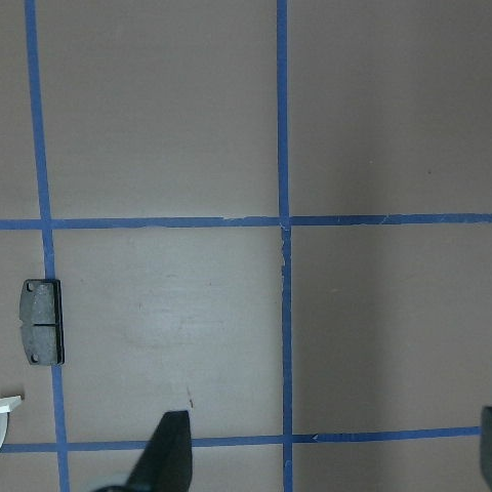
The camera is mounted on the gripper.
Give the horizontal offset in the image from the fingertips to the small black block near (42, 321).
Left: 27.1 cm

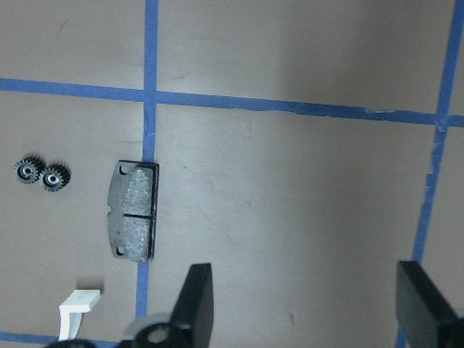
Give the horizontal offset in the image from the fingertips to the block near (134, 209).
Left: 12.9 cm

